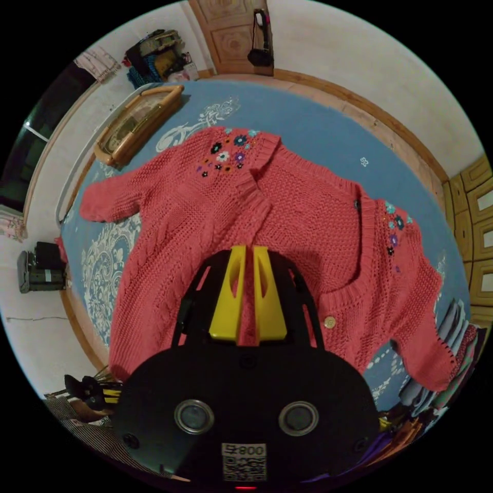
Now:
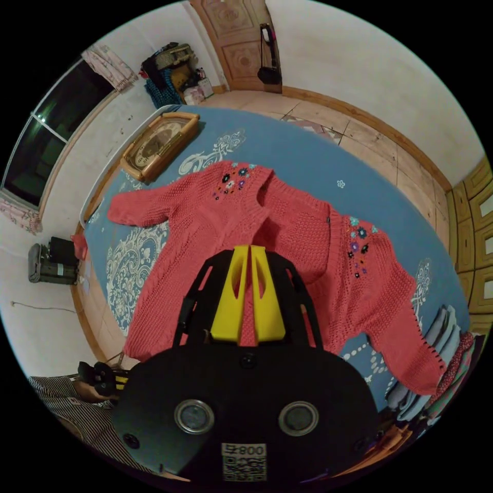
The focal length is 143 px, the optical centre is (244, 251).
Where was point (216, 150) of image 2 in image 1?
[203, 119]
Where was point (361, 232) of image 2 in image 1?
[399, 222]
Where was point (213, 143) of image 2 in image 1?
[200, 113]
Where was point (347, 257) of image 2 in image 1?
[386, 253]
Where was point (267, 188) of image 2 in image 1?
[275, 160]
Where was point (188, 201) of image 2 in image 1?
[165, 182]
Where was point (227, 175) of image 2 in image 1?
[218, 144]
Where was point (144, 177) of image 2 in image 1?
[115, 161]
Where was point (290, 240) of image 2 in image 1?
[309, 231]
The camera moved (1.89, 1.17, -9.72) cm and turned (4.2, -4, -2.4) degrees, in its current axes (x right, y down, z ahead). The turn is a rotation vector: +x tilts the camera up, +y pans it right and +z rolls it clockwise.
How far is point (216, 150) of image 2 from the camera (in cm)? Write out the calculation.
Same point in image 1: (203, 119)
Lens distortion: too large to triangulate
Estimated depth ≈ 38.6 cm
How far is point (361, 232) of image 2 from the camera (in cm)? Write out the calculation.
Same point in image 1: (399, 222)
Lens distortion: too large to triangulate
Estimated depth ≈ 21.9 cm
